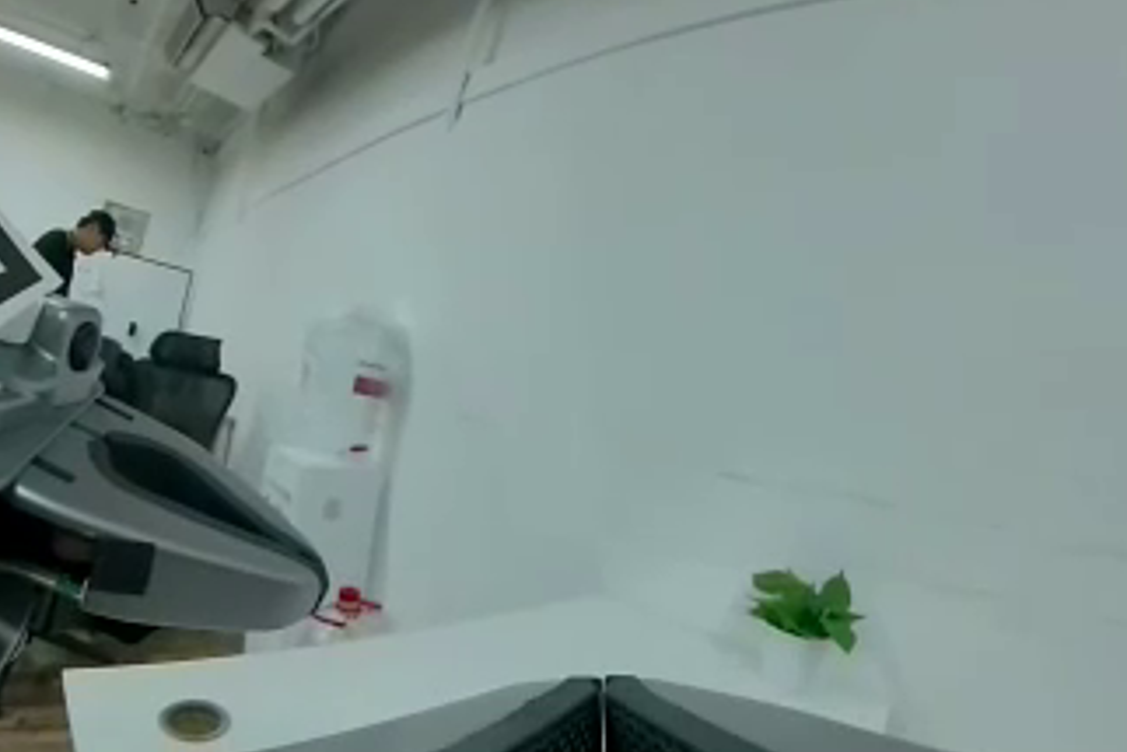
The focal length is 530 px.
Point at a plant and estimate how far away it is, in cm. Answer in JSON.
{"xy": [803, 610], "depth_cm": 75.7}
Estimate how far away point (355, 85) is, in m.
2.238
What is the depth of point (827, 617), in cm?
74.3
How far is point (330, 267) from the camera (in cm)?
199.9
